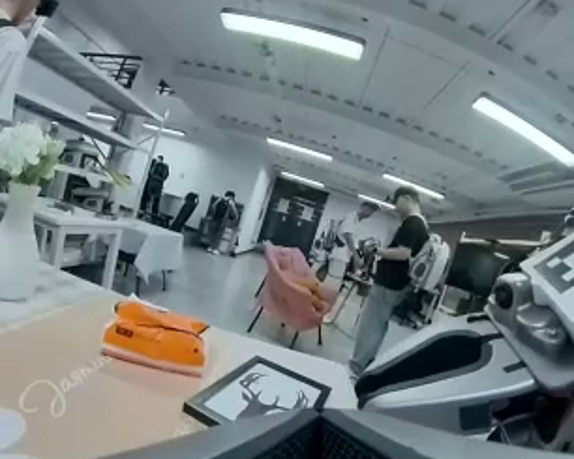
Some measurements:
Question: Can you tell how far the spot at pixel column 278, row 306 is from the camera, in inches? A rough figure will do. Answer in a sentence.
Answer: The z-distance from the camera to the spot at pixel column 278, row 306 is 99 inches.

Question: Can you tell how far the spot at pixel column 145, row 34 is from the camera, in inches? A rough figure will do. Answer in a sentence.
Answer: The z-distance from the camera to the spot at pixel column 145, row 34 is 121 inches.

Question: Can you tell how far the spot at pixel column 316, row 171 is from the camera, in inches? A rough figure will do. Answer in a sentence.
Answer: The z-distance from the camera to the spot at pixel column 316, row 171 is 193 inches.

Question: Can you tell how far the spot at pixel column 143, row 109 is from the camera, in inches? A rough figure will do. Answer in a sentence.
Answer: The z-distance from the camera to the spot at pixel column 143, row 109 is 118 inches.

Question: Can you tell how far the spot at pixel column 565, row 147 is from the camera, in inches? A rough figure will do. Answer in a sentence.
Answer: The z-distance from the camera to the spot at pixel column 565, row 147 is 74 inches.

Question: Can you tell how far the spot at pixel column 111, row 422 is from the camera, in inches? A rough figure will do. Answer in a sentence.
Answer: The z-distance from the camera to the spot at pixel column 111, row 422 is 10 inches.

